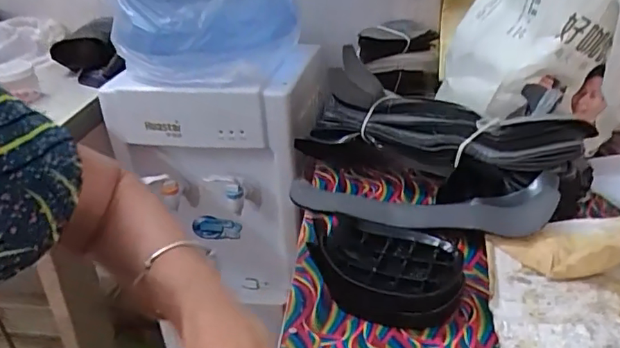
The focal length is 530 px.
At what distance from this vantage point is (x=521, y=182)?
0.544 meters

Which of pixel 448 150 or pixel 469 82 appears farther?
pixel 469 82

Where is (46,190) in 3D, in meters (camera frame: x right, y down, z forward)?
(-0.165, 0.010, 0.333)

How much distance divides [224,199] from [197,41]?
0.234 meters

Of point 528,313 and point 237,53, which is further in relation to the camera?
point 237,53

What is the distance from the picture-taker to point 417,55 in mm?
911

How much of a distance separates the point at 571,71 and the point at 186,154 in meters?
0.527

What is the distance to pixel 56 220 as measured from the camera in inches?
13.73

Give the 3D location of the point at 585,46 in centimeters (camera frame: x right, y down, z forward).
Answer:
(31.7, -14.6, 61.2)

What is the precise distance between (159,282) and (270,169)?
447 mm

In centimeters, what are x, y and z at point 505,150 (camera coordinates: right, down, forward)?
(20.7, -2.5, 56.3)

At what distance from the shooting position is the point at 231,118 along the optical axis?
0.718 meters

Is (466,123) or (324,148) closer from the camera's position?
(466,123)

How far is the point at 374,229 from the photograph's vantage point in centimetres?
51.1

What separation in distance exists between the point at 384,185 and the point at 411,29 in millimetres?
391

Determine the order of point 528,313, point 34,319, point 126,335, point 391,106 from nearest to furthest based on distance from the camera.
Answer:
point 528,313 < point 391,106 < point 34,319 < point 126,335

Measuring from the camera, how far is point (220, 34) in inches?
28.15

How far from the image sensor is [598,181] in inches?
25.56

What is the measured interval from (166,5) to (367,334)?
466mm

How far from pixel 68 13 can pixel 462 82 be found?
80.5 centimetres

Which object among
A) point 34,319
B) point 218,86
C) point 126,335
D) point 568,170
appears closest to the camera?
point 568,170

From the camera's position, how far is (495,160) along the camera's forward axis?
0.562 meters

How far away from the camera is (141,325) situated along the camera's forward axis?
1.403 meters
